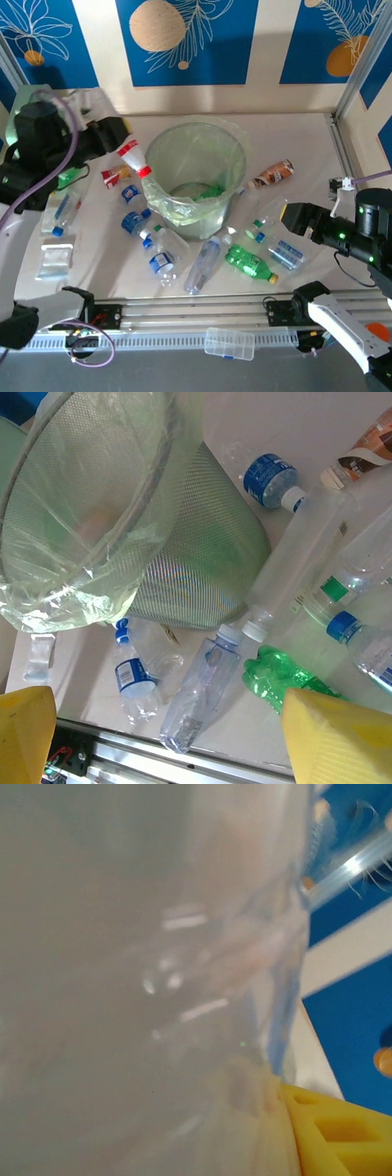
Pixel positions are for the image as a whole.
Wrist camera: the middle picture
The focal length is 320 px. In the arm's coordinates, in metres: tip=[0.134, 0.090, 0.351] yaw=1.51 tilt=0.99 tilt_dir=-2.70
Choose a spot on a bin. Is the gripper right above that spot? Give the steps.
Bin: pixel (191, 555)
Spot straight below the gripper: (351, 706)
Gap right in the picture: about -0.091 m
Gap up in the picture: about 0.139 m
Picture right, in the arm's axes = (cos(yaw), sin(yaw)) = (cos(1.51), sin(1.51)) = (0.061, 0.998)
Picture up, in the arm's axes = (-sin(yaw), cos(yaw)) = (-0.998, 0.061)
Move = gap right * picture right + gap up * picture up = -0.091 * (0.061, 0.998) + 0.139 * (-0.998, 0.061) = (-0.144, -0.082) m
New position = tip + move = (0.134, 0.090) + (-0.144, -0.082) = (-0.010, 0.008) m
Distance to move = sqrt((-0.144)^2 + (-0.082)^2) = 0.166 m
Lined up (within 0.02 m)? 0.166 >= 0.02, so no
